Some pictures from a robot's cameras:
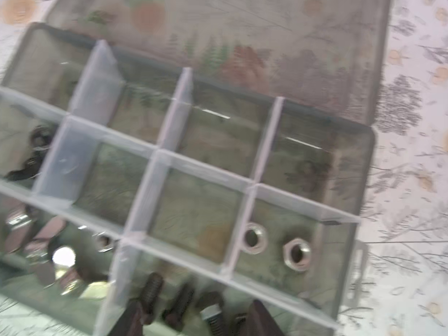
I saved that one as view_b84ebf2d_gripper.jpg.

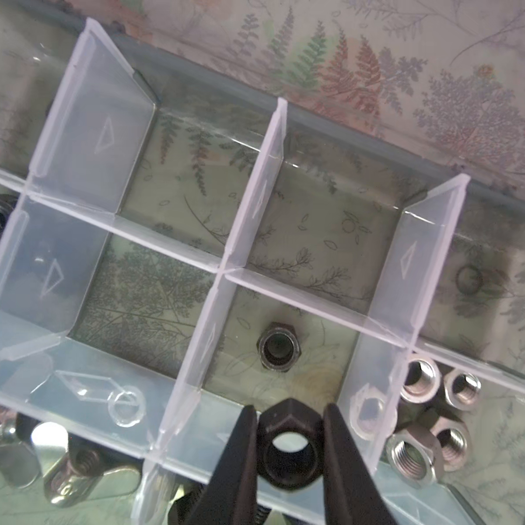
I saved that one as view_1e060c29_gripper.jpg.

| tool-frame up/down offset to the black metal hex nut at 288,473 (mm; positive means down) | 4 |
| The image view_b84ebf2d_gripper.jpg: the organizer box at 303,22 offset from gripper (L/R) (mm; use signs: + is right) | 115 |
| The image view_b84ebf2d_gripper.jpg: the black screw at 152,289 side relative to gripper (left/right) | left |
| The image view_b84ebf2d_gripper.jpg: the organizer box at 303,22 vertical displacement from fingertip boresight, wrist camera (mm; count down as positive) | -108 |
